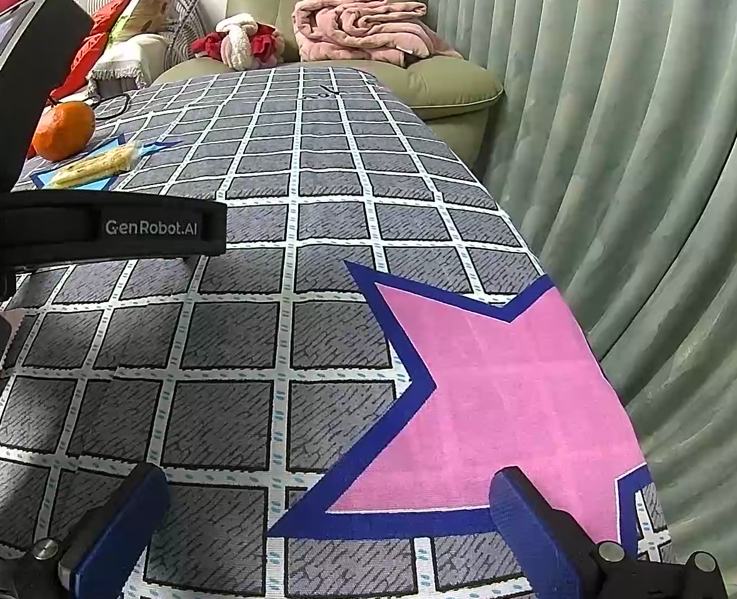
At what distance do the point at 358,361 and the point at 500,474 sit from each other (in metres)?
0.065

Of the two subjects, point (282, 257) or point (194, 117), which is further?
point (194, 117)

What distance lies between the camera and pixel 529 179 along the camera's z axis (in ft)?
3.015

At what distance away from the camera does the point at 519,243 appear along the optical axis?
207 millimetres

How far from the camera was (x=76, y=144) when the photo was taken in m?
0.290

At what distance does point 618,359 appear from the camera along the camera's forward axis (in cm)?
65.6

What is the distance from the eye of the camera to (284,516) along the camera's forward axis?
9.5 cm

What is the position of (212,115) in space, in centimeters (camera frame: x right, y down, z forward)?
(-15.4, -19.7, 34.6)

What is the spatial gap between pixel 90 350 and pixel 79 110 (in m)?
0.316

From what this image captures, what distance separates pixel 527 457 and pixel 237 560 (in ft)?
0.319

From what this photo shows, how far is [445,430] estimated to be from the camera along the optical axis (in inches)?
4.76

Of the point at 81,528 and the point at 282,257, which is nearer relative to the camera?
the point at 81,528

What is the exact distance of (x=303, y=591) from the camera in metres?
0.079

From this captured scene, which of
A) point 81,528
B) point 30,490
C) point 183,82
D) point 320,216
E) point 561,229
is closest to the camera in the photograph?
point 81,528

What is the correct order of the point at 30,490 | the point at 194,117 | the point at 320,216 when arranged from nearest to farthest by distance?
the point at 30,490
the point at 320,216
the point at 194,117

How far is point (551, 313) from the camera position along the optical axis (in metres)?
0.166

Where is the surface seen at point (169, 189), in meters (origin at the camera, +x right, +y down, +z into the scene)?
(-0.129, -0.078, 0.225)

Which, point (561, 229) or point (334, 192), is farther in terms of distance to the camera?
point (561, 229)

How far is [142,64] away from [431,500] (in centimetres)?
122.5

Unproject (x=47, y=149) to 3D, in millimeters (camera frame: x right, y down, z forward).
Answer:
(-315, -172, 271)

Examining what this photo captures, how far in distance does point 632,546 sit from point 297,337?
149 mm

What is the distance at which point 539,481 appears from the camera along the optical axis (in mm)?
108

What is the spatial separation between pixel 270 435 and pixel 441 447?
55 mm
